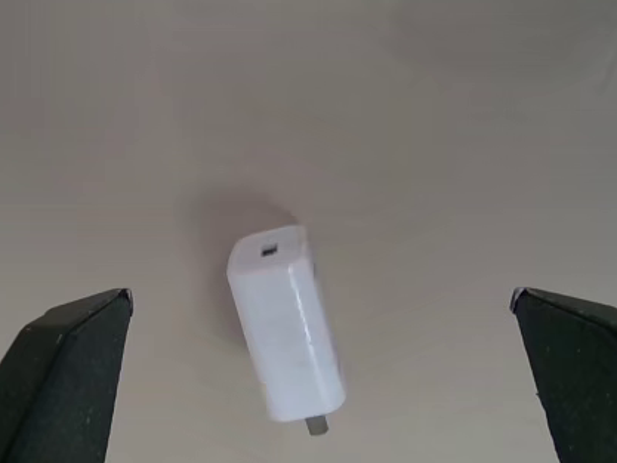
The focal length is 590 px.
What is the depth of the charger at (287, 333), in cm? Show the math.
Real size ≈ 2.2 cm
Opposite edges: (248, 343), (327, 324)
Size in the image = √((327 - 248)² + (343 - 324)²) = 81 px
Distance from the camera = focal length · real size / size in the image = 590 · 2.2 / 81 = 16.0 cm
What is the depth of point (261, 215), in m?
0.174
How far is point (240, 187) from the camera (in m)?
0.171
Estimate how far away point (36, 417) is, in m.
0.064
